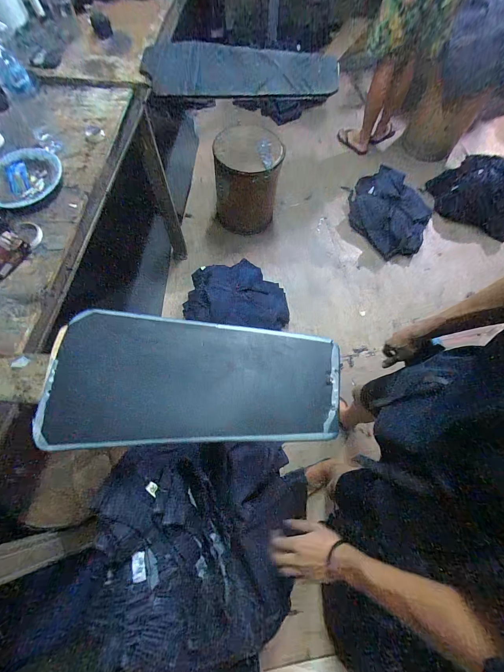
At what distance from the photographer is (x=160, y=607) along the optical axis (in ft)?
1.35

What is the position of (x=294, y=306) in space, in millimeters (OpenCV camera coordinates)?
(234, -157, 1584)

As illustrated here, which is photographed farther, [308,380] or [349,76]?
[349,76]

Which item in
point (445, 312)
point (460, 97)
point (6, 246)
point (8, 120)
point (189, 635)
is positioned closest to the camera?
point (189, 635)

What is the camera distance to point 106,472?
489 millimetres

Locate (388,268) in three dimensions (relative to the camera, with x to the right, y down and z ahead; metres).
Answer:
(0.826, -0.395, 1.760)

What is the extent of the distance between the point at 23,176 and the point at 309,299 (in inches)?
51.69

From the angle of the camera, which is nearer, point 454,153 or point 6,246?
point 6,246

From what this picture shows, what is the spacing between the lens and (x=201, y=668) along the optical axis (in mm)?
403

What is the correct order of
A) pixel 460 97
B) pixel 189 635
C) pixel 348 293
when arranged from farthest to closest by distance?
pixel 460 97, pixel 348 293, pixel 189 635

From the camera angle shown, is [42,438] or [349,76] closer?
[42,438]

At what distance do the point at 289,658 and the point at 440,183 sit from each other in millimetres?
2787

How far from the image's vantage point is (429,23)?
173.7cm

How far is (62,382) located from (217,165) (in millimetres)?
1375

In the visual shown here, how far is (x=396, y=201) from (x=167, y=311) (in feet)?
5.51

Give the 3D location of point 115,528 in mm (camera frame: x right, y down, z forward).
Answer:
(-240, 340, 455)

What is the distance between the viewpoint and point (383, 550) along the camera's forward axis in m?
0.43

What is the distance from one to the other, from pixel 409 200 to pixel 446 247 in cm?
49.9

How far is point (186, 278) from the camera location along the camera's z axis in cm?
161.8

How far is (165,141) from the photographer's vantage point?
1193 mm

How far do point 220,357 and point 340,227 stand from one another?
66.35 inches

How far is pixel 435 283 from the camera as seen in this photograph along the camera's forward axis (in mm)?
1714

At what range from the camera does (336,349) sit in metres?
0.50
